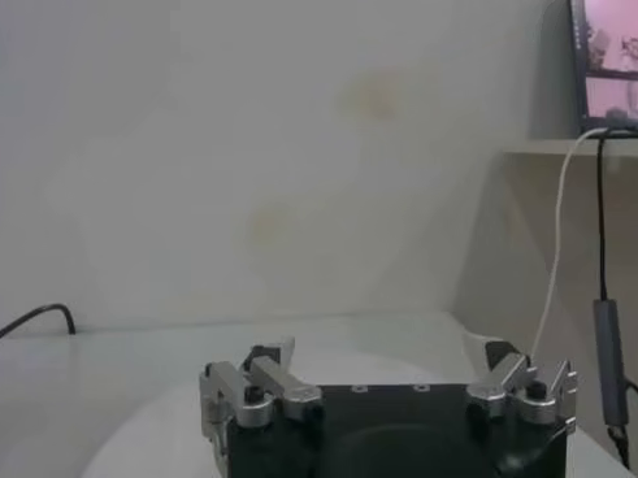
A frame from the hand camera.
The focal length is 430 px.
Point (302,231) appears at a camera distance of 0.61 metres.
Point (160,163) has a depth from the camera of 0.56 metres.
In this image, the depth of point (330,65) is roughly 0.58 metres.
